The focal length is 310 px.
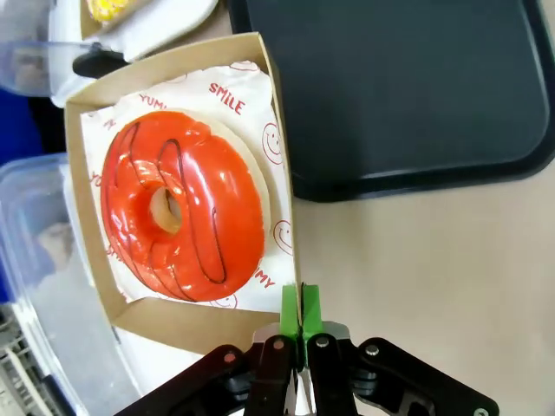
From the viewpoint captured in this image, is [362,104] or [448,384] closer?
[448,384]

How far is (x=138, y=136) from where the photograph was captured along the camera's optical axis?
0.13 meters

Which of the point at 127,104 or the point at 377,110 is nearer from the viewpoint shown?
the point at 127,104

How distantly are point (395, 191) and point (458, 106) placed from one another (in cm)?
8.8

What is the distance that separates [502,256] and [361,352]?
0.21 meters

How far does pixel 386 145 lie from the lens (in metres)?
0.24

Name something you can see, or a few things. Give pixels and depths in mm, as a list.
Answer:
- shallow brown cardboard box (174, 321): 186 mm

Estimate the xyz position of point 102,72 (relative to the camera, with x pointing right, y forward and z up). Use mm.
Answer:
(-197, 273, 165)

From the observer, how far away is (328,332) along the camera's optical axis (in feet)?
0.36

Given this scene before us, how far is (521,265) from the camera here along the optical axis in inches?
8.59

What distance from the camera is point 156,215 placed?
6.02 inches

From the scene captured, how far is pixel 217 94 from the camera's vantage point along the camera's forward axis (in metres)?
0.14

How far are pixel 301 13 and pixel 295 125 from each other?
0.336 feet

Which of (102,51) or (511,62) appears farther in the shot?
(102,51)

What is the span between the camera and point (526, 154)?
19.5 cm

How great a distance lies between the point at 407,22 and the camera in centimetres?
20.2

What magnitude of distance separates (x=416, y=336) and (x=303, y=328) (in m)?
0.21

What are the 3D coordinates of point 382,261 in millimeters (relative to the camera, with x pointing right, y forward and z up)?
(87, 264, -32)
